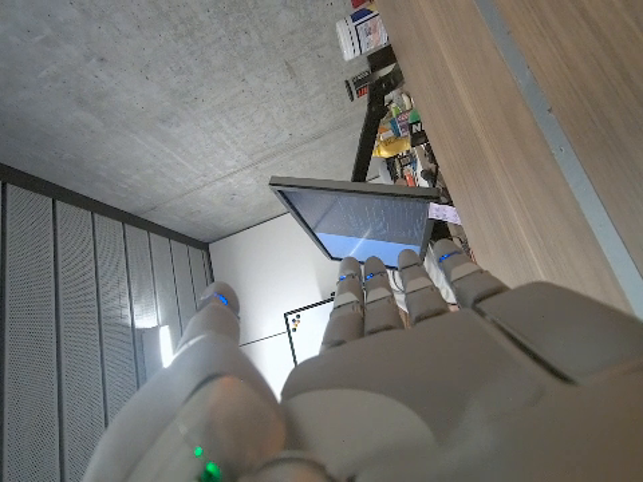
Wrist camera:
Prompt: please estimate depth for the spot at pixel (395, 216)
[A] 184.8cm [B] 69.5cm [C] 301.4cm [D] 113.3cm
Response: B

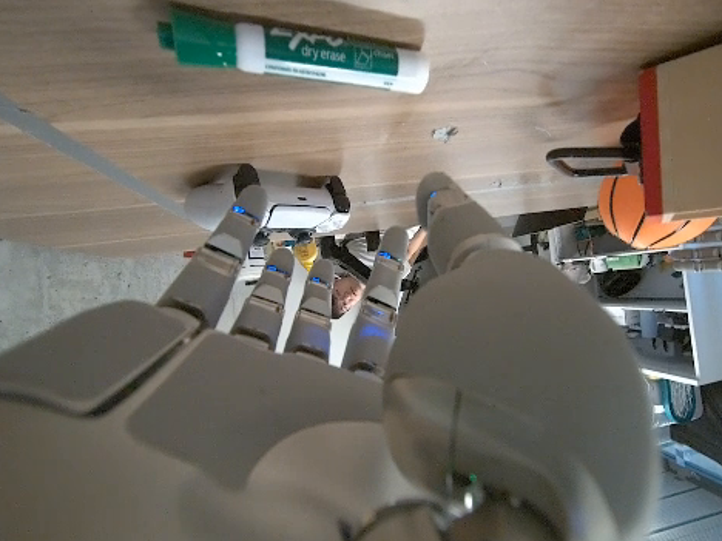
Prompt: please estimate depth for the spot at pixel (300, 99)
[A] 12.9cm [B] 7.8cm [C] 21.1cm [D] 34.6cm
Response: C

